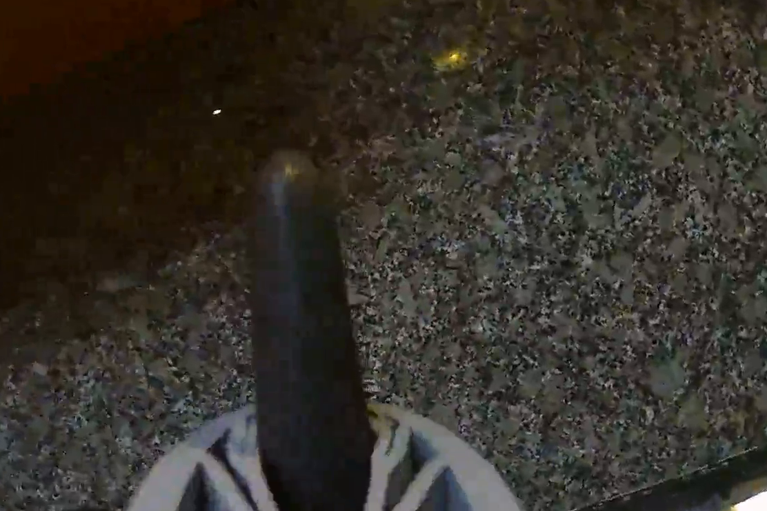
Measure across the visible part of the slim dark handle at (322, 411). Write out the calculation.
Physical size ≈ 1.7 cm
Endpoints: (257, 423), (365, 404)
Apparent size = √((365 - 257)² + (423 - 404)²) = 110 px
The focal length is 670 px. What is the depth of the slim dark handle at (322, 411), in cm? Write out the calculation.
Distance from the camera = focal length × physical size / apparent size = 670 × 1.7 / 110 = 10.4 cm
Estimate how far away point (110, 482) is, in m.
0.54
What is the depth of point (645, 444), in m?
0.49
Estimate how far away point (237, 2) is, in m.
0.51
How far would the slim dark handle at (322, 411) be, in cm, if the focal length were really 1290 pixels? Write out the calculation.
Distance from the camera = focal length × physical size / apparent size = 1290 × 1.7 / 110 = 19.9 cm
